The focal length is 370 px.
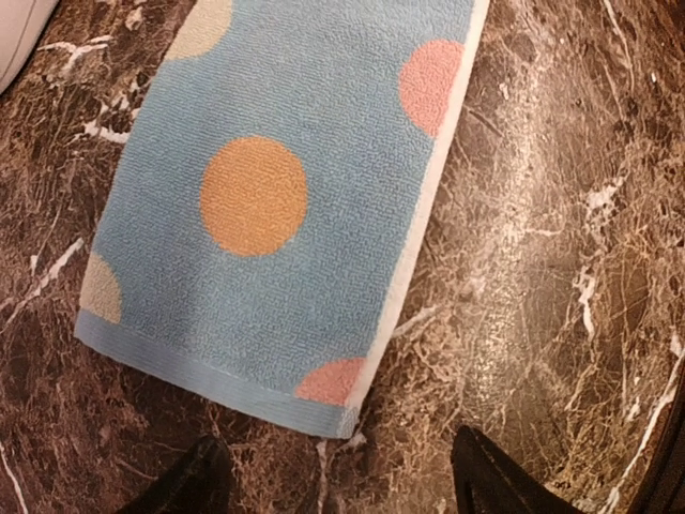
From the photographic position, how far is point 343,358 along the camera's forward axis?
0.442ft

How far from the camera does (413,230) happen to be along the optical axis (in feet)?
0.436

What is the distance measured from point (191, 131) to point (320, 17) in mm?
73

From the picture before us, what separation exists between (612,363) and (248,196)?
0.179 metres

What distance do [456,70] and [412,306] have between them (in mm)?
98

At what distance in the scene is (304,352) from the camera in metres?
0.135

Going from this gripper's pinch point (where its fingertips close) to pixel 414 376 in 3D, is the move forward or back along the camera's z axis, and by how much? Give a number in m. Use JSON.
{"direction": "forward", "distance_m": 0.048}

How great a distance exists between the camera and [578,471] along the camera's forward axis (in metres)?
0.133

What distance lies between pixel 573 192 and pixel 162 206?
6.92 inches

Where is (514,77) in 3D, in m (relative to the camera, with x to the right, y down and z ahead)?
(0.081, -0.081, 0.138)

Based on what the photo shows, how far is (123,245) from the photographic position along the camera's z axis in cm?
14.1

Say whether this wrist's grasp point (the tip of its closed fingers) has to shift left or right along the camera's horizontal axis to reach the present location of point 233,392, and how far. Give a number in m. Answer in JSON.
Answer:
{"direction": "left", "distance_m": 0.043}

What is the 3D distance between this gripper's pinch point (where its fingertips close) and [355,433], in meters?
0.053

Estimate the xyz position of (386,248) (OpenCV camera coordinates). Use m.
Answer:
(0.019, -0.003, 0.132)

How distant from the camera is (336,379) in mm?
135

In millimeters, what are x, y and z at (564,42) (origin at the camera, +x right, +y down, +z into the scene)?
(115, -107, 135)

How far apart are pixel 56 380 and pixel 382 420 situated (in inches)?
6.74

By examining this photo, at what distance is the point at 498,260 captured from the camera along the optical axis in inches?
5.43

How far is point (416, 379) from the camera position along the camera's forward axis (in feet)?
0.459

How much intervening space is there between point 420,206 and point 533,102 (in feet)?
0.250

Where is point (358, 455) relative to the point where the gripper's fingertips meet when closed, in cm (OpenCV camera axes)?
(0.8, 3.0, 4.9)

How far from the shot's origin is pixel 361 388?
0.136m
